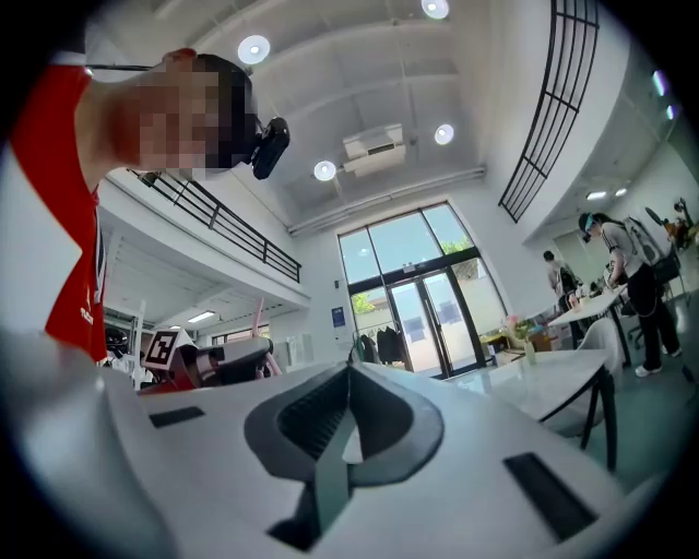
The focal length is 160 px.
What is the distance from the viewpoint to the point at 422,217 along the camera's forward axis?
431.3cm

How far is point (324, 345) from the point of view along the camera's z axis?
3580mm

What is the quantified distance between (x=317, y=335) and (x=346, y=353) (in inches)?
32.27

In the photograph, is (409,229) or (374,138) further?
(409,229)

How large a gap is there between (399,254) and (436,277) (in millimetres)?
1092

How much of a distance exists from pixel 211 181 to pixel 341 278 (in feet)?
11.528

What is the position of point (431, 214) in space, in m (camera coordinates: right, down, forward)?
(2.322, -1.896, 4.293)

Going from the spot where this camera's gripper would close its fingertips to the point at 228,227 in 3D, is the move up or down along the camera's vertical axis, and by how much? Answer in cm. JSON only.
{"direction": "up", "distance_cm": 100.1}

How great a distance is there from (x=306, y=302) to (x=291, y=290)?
0.572 m

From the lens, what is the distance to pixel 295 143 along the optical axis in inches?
127.02

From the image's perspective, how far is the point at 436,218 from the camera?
421.6 cm

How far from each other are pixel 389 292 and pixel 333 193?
346.5 centimetres

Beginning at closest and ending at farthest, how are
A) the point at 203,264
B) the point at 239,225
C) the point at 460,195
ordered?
the point at 203,264
the point at 239,225
the point at 460,195

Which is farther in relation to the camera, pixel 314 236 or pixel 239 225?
pixel 314 236

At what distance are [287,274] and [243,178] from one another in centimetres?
258.5

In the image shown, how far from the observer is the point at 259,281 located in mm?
2748

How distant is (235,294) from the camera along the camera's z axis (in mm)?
3050

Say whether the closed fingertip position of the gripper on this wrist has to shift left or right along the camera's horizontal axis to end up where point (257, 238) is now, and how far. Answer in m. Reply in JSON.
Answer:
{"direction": "left", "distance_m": 2.037}

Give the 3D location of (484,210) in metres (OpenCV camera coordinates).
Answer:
(3.577, -1.887, 3.527)

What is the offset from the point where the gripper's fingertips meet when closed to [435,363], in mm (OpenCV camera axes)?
(1783, 1709, 2953)

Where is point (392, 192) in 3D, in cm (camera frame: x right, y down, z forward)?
(109.2, -232.4, 400.2)

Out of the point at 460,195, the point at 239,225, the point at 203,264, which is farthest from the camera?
the point at 460,195

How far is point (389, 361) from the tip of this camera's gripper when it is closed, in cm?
350.2

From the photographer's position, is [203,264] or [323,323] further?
[323,323]

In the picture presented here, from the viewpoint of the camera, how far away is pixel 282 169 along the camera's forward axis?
367.7 centimetres

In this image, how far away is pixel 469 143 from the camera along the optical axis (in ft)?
11.140

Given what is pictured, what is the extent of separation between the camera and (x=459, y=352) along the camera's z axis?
9.828 ft
